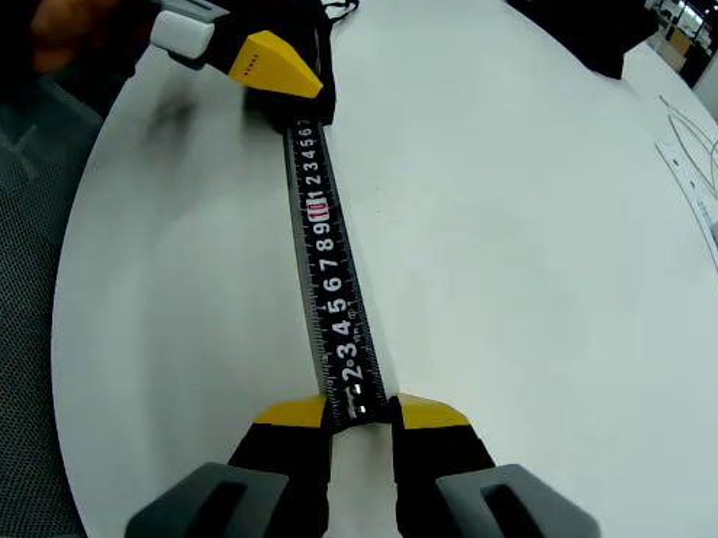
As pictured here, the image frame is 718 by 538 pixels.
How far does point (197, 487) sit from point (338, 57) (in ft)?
0.951

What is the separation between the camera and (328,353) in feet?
0.400

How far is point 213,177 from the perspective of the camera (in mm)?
173

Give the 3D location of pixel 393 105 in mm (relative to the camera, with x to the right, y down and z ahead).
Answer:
(25, -115, 195)

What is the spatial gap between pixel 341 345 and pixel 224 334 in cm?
6.0

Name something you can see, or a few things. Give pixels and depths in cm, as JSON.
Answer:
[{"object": "drawn-out blade", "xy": [331, 271], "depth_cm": 13.6}]

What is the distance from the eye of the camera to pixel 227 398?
0.416 feet

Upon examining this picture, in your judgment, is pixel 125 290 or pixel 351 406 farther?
pixel 125 290

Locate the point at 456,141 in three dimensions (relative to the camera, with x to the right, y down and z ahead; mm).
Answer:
(64, -83, 182)

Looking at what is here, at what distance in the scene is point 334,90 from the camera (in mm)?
166

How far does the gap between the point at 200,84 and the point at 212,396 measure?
254 millimetres

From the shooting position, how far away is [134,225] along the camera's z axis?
0.161 meters

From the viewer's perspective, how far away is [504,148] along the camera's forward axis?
0.181 meters

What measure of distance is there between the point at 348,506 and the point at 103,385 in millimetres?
149

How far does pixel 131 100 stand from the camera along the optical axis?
0.218m

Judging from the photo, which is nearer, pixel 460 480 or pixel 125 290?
pixel 460 480

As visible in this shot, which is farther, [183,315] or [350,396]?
[183,315]

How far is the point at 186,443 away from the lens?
0.384 feet
